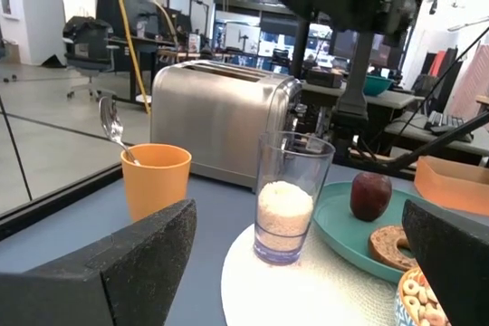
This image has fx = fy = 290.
Input: Suppose a calibration error shifted a marker from the orange cup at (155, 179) to the brown bagel. In which direction is the shift, right or left?
Output: right
Input: If the robot exchanged the positions of the brown bagel and the orange cup, would the brown bagel appear on the right or left of the orange cup?
Output: left
Input: With y growing downward, would a filter keeping objects whose y is smaller than the y of the brown bagel keep the orange cup?
Output: yes
